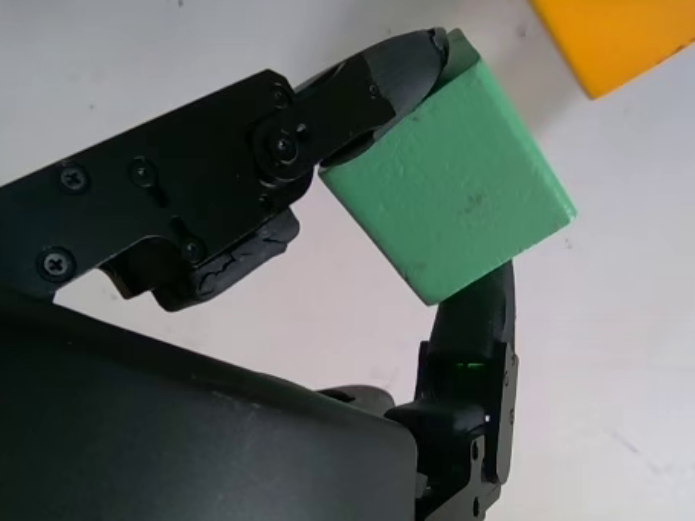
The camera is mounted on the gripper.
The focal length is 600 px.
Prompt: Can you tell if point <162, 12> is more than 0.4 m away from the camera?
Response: no

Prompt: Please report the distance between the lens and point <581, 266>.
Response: around 0.390 m

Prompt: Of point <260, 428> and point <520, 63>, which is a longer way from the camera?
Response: point <520, 63>

